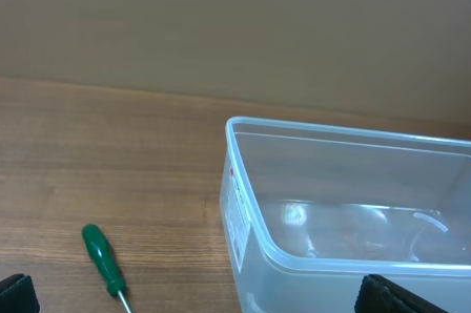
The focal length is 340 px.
Is the container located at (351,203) right of the gripper or left of it?
right
how far left or right do the fingers have to go to be in line with the green screwdriver
left: 3.3 in
find the forward offset of the green screwdriver from the fingertips along the approach axis
around 6.2 in
